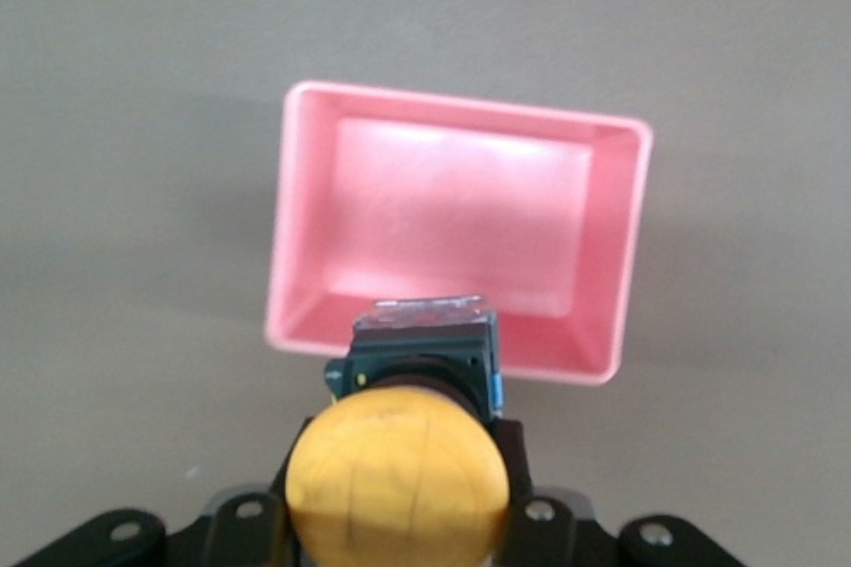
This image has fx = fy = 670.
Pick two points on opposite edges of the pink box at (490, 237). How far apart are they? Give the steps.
Actual size ≈ 14.3 cm
Edge pixels: (277, 213), (632, 254)
Apparent size = √((632 − 277)² + (254 − 213)²) = 357 px
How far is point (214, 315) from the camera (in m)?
0.34
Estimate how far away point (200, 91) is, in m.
0.33
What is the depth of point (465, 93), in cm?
32.9
